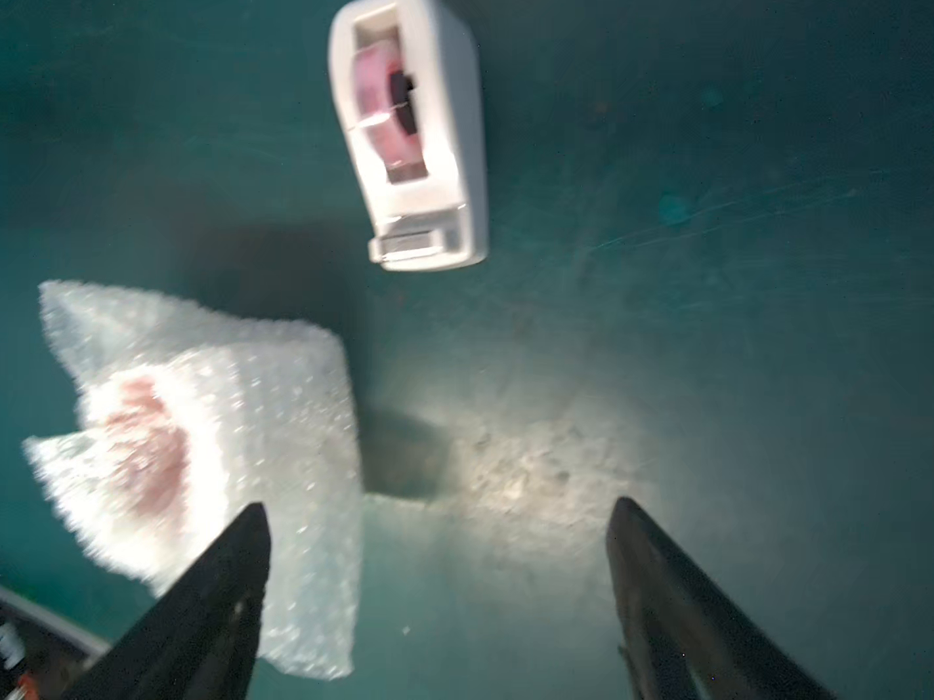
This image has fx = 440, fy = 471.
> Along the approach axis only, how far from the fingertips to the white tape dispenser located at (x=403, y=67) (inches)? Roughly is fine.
It's 6 in.
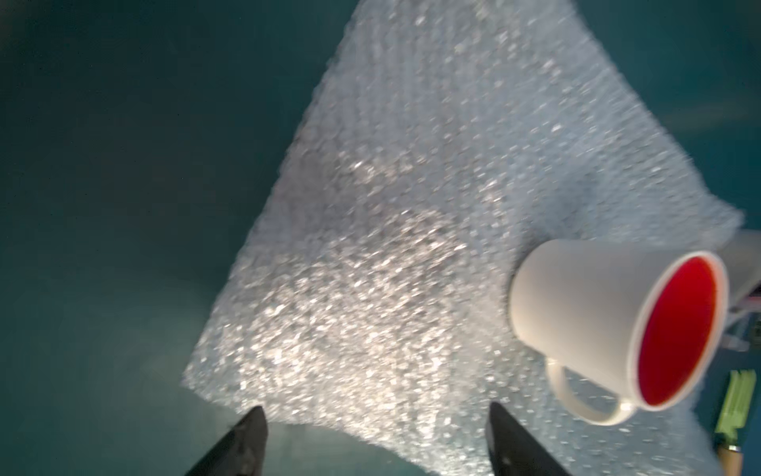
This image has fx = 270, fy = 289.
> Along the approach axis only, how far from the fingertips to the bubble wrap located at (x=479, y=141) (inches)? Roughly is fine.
It's 5 in.
